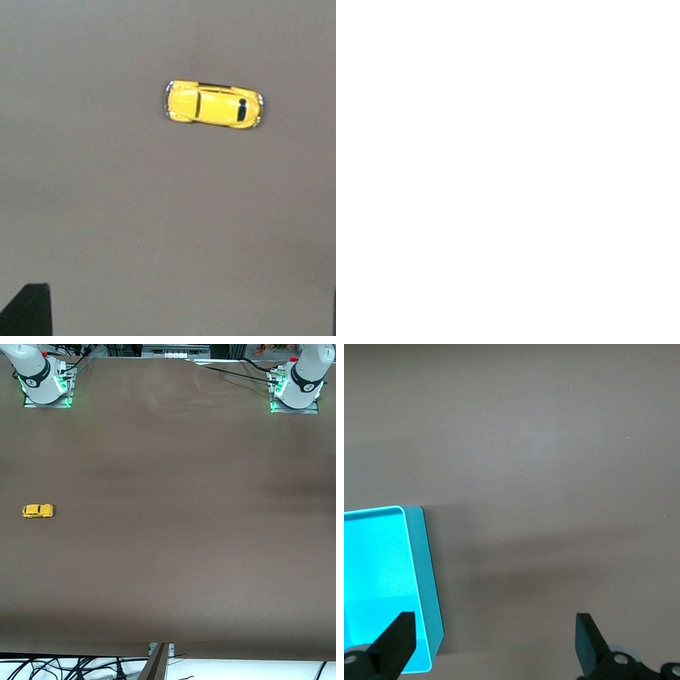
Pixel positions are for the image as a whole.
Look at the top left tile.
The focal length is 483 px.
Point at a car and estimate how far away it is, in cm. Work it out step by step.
Pixel: (214, 106)
Endpoints: (165, 99), (262, 110)
Size in the image = sqrt((262 - 165)**2 + (110 - 99)**2) = 98 px
Real size ~ 11.1 cm
Depth = focal length * real size / size in the image = 483 * 11.1 / 98 = 54.7 cm
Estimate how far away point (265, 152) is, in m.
0.58
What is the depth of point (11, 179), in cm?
60.3
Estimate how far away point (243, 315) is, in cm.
61.1
